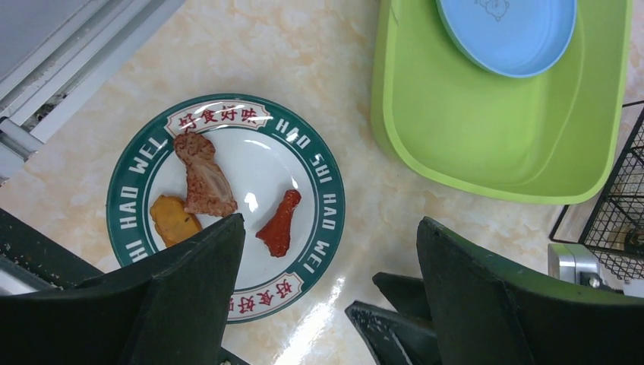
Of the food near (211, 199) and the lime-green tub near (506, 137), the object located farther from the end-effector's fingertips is the lime-green tub.
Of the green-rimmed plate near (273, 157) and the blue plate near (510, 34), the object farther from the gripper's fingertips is the blue plate.
